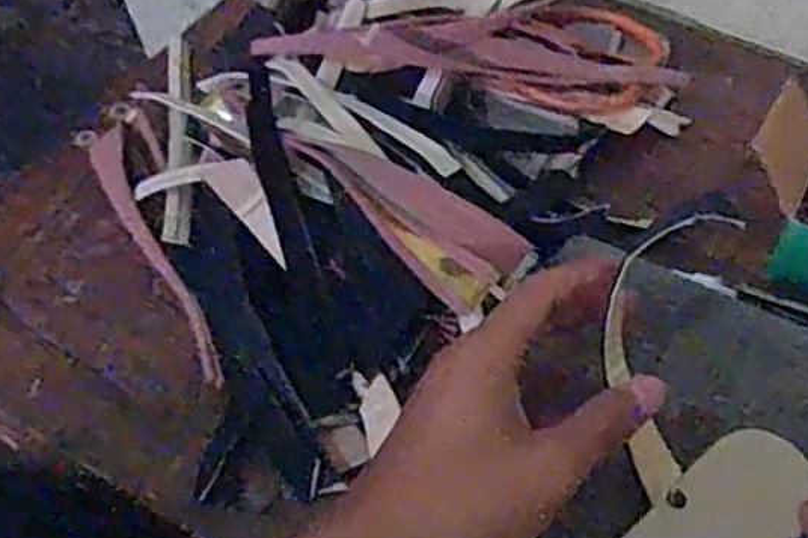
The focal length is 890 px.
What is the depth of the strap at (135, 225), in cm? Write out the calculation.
Edge pixels: (88, 133), (222, 379)
Actual span ≈ 15.3 cm
Span in the image = √((222 - 88)² + (379 - 133)²) = 280 px
Distance from the camera = focal length · actual span / span in the image = 890 · 15.3 / 280 = 48.6 cm
